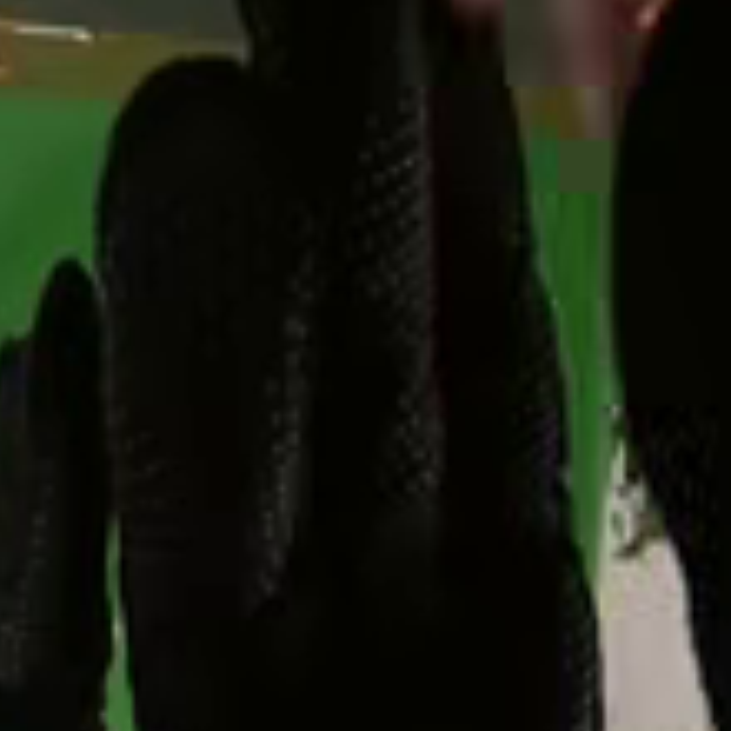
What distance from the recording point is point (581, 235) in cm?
144.6

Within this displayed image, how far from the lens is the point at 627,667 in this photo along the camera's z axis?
10.022 ft

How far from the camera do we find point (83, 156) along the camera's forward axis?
1.187m

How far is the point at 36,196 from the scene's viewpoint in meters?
1.164

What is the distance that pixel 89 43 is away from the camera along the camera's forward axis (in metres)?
0.276
